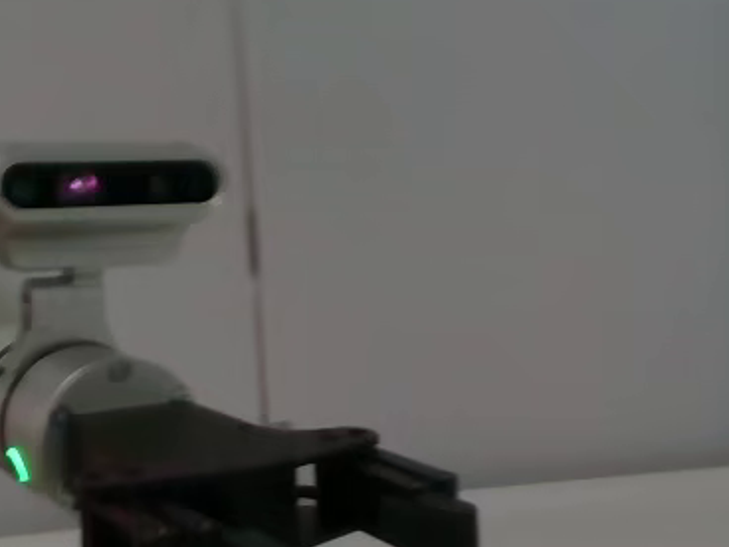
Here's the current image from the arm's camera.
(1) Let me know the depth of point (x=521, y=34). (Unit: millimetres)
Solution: about 813 mm
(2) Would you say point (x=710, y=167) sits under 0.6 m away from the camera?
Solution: no
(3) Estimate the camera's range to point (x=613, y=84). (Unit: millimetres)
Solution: about 833 mm
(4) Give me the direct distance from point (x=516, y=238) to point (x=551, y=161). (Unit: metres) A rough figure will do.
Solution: about 0.06 m
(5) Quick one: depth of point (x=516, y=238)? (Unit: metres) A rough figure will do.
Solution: about 0.84 m
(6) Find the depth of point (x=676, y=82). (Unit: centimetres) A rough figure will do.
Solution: about 84 cm
